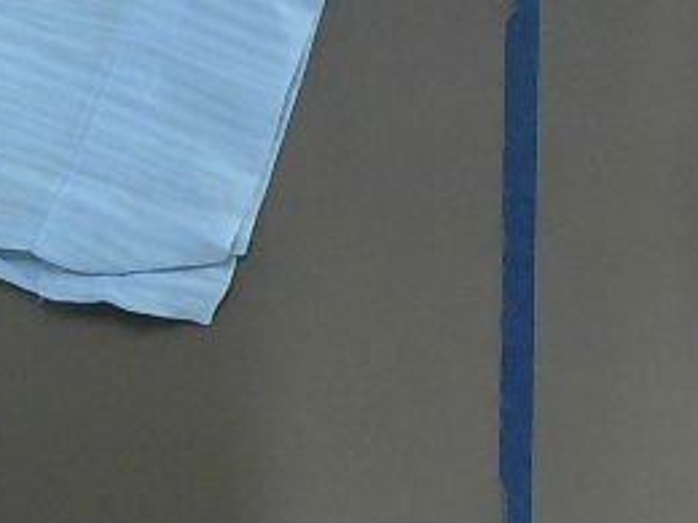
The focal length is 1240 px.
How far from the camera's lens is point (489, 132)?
363 mm

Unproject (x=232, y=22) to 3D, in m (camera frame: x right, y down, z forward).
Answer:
(-0.032, -0.067, 0.370)

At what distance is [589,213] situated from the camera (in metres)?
0.36

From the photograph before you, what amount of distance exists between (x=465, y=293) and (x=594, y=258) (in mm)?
39

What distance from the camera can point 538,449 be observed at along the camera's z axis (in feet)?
1.17

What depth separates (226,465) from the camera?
36.1cm

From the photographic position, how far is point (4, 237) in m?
0.37

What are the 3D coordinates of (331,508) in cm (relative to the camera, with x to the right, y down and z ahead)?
(-0.5, 7.1, 35.8)

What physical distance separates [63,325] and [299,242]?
0.233ft

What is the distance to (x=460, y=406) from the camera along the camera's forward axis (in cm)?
35.7

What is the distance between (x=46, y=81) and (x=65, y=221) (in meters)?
0.04

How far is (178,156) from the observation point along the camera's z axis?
0.37m

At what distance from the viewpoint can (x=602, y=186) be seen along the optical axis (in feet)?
1.18

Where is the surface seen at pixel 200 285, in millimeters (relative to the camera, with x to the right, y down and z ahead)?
(-42, 7, 363)

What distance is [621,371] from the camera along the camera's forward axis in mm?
355

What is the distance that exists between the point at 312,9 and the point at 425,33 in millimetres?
33

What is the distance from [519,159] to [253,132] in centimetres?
7.6
